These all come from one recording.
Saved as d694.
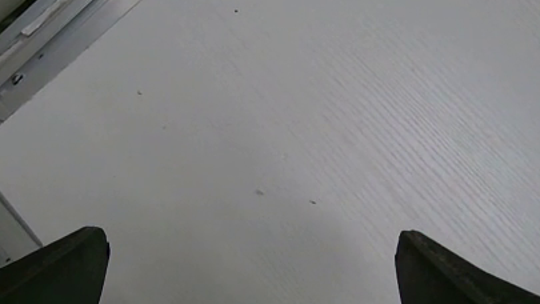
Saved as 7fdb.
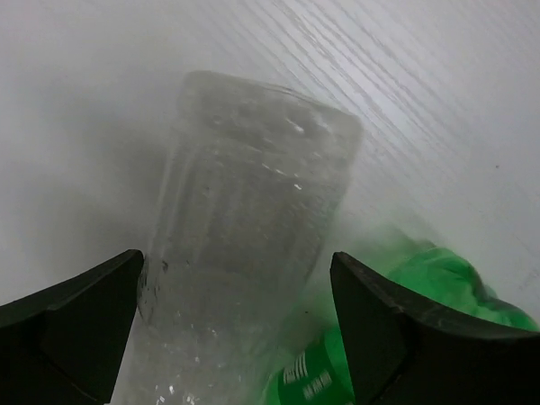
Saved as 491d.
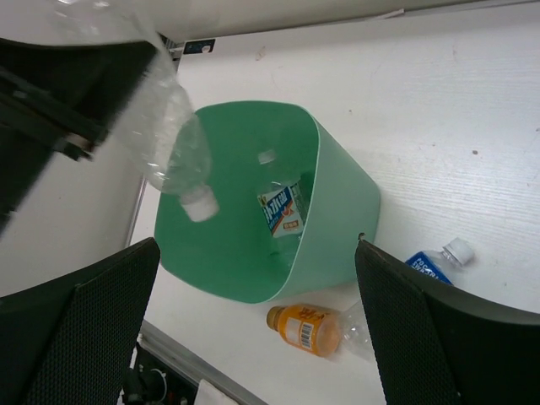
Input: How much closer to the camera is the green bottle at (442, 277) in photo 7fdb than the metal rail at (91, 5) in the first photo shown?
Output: 237 mm
